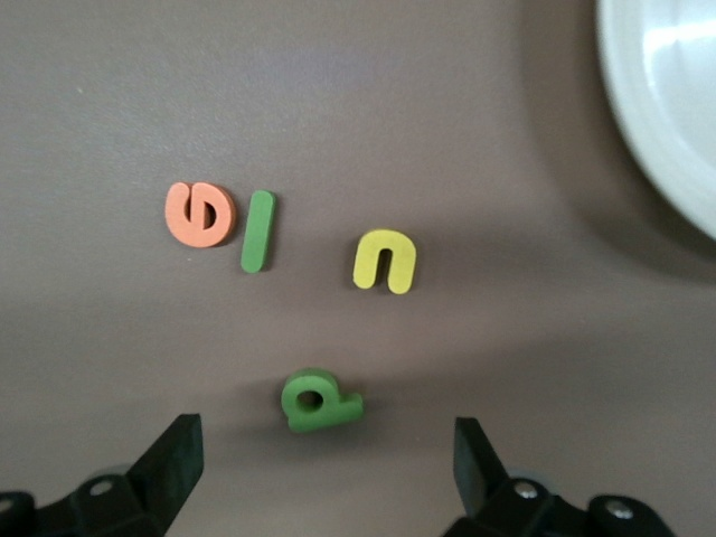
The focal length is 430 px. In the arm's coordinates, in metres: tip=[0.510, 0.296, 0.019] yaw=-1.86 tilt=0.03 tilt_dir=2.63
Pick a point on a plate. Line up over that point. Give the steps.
Plate: pixel (657, 44)
Going straight down, the gripper lands at: (334, 407)
Offset right in the picture ≈ 0.121 m
Offset up in the picture ≈ 0.141 m
Picture right, in the arm's axes = (cos(yaw), sin(yaw)) = (cos(-1.86), sin(-1.86)) = (-0.285, -0.958)
Picture up, in the arm's axes = (-sin(yaw), cos(yaw)) = (0.958, -0.285)
Move = offset right × picture right + offset up × picture up = 0.121 × (-0.285, -0.958) + 0.141 × (0.958, -0.285) = (0.101, -0.156) m
New position = tip + move = (0.510, 0.296) + (0.101, -0.156) = (0.611, 0.140) m
Length of the move = √(0.101² + (-0.156)²) = 0.186 m
Lined up before the move (within 0.02 m)? 0.186 ≥ 0.02, so no
